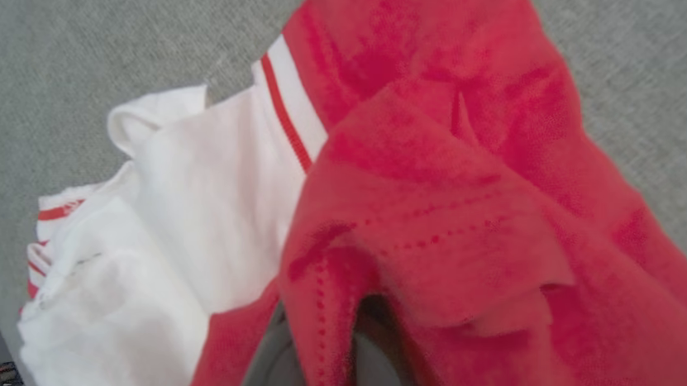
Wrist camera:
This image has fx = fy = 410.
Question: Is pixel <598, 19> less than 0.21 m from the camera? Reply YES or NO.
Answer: YES

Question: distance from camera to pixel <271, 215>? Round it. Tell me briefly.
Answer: Relative to the camera, pixel <271, 215> sits at a depth of 0.11 m.

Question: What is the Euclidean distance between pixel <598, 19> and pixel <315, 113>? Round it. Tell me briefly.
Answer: Measured in 3D, the distance from pixel <598, 19> to pixel <315, 113> is 0.07 m.

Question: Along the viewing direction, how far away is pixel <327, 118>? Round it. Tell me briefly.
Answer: The distance between the lens and pixel <327, 118> is 0.11 m.

